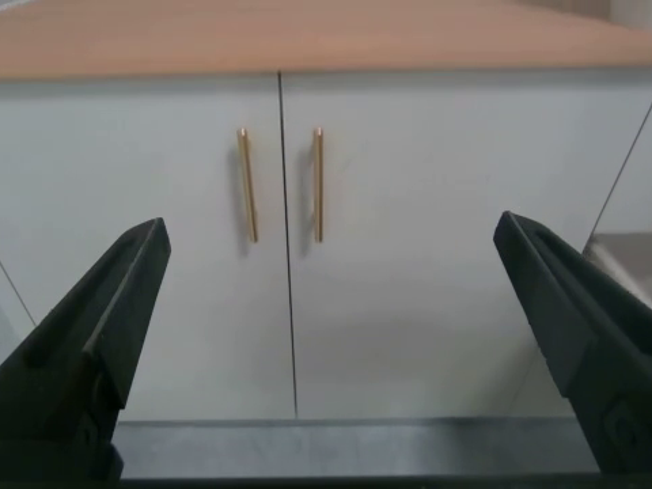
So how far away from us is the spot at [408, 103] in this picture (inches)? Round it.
19in
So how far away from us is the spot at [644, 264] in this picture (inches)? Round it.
27in
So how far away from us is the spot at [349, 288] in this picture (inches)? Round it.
26in
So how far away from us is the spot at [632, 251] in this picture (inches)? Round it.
26in
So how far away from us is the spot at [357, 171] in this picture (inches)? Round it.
21in
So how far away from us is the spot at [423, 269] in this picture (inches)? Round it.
25in
